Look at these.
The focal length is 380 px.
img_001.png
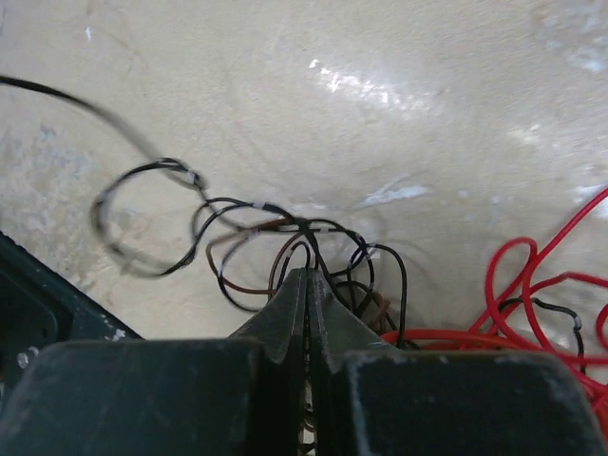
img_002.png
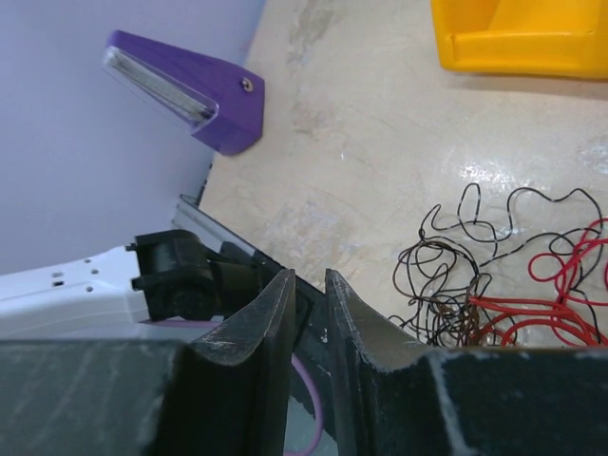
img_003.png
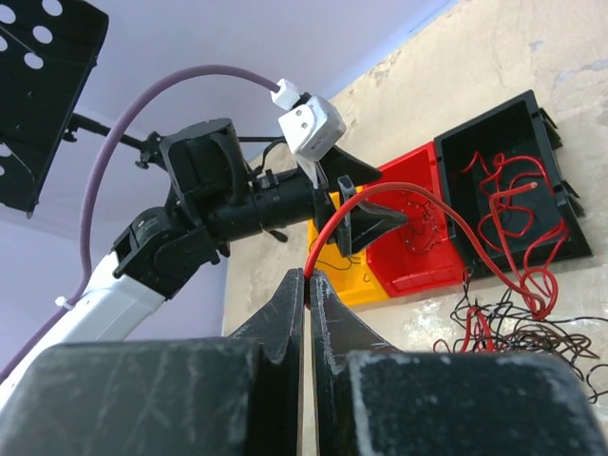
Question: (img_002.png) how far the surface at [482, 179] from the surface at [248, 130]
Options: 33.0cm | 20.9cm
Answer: 33.0cm

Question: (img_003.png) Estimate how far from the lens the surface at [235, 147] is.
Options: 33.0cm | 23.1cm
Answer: 33.0cm

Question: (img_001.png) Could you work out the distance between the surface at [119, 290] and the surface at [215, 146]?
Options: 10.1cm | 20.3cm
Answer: 10.1cm

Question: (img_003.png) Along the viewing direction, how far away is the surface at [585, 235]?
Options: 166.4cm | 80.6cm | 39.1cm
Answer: 39.1cm

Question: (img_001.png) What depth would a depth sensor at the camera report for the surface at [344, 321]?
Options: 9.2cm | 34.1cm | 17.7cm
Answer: 9.2cm

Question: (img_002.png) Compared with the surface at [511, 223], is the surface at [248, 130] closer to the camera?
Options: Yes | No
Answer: No

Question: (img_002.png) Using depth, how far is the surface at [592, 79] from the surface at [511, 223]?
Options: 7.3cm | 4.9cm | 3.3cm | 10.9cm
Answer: 10.9cm

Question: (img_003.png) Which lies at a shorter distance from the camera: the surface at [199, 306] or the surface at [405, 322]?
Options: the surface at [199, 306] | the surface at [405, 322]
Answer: the surface at [405, 322]

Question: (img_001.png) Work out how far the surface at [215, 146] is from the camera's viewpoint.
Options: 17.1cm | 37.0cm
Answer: 17.1cm

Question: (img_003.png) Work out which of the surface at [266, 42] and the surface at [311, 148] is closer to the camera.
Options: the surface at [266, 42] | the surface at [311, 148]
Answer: the surface at [311, 148]

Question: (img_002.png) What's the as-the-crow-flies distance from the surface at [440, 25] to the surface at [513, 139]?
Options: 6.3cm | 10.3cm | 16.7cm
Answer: 10.3cm

